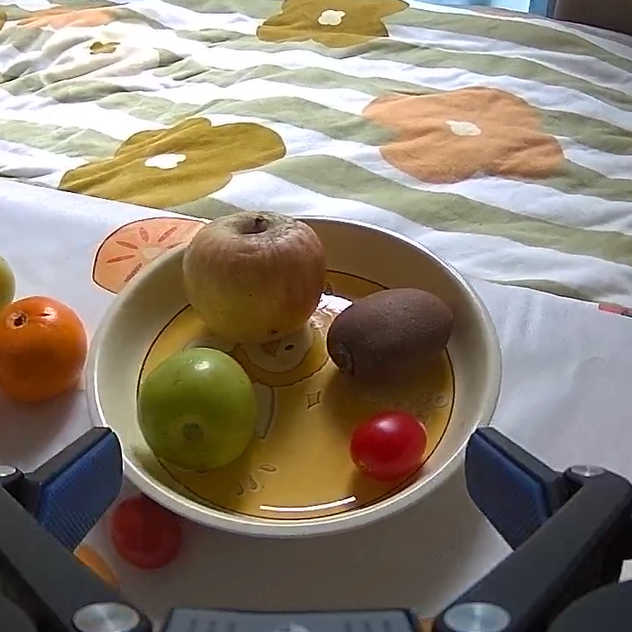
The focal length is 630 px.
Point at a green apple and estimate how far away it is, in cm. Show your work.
Position in the image: (197, 403)
Opposite edges: (197, 348), (197, 469)
Size in the image = 469 − 348 = 121 px
Actual size ≈ 5.3 cm
Depth = focal length × actual size / size in the image = 630 × 5.3 / 121 = 27.6 cm
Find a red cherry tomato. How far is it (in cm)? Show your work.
Position in the image: (390, 441)
Opposite edges: (363, 471), (416, 419)
Size in the image = √((416 − 363)² + (471 − 419)²) = 74 px
Actual size ≈ 3.2 cm
Depth = focal length × actual size / size in the image = 630 × 3.2 / 74 = 27.2 cm
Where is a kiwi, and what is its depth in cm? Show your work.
Position in the image: (386, 334)
Opposite edges: (330, 356), (451, 312)
Size in the image = √((451 − 330)² + (356 − 312)²) = 129 px
Actual size ≈ 6.4 cm
Depth = focal length × actual size / size in the image = 630 × 6.4 / 129 = 31.3 cm
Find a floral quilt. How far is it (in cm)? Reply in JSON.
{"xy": [564, 158], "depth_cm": 78.0}
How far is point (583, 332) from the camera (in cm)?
33.4
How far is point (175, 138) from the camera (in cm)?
85.8
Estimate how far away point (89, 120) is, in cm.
95.7
